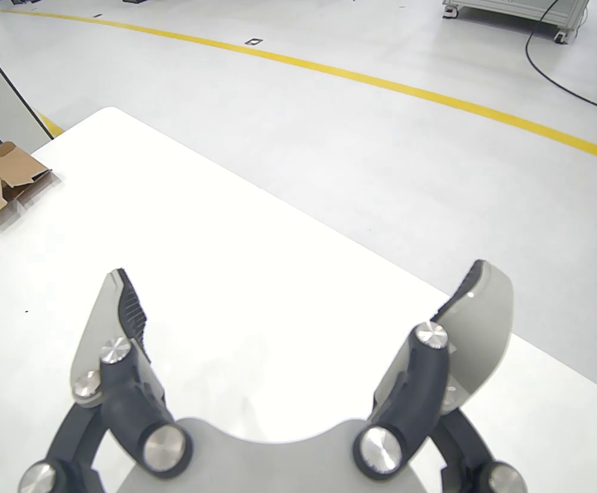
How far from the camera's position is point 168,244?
0.39 m

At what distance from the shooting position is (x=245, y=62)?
197.5 cm

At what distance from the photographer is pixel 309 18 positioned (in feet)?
7.84

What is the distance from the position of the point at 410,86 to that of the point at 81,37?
2.36 meters

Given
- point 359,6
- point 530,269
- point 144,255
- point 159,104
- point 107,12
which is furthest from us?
point 359,6

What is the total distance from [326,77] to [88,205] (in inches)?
70.25

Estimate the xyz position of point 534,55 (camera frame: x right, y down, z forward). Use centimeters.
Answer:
(164.7, -133.3, 187.3)

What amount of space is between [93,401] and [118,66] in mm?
2353

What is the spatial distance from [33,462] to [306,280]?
1.151ft

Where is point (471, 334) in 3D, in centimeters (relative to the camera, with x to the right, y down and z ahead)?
(4.8, 2.4, 7.8)

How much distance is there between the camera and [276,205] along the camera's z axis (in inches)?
16.29

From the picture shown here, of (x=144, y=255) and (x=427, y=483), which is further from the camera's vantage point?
(x=144, y=255)

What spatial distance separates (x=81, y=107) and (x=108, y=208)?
1.52m

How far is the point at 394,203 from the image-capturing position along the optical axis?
1.21 m

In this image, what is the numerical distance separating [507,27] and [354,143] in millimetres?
1994

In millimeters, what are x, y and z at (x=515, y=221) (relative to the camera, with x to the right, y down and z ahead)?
(853, -102, 1106)

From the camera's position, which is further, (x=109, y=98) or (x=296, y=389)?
(x=109, y=98)

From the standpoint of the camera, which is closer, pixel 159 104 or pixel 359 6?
pixel 159 104

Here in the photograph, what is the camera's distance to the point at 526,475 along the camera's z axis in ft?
0.75

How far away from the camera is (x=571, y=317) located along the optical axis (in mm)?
879

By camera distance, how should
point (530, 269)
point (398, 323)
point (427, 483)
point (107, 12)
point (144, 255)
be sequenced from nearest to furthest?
point (427, 483) → point (398, 323) → point (144, 255) → point (530, 269) → point (107, 12)

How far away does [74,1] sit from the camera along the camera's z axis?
7.345 ft

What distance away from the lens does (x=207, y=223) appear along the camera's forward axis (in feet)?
1.34
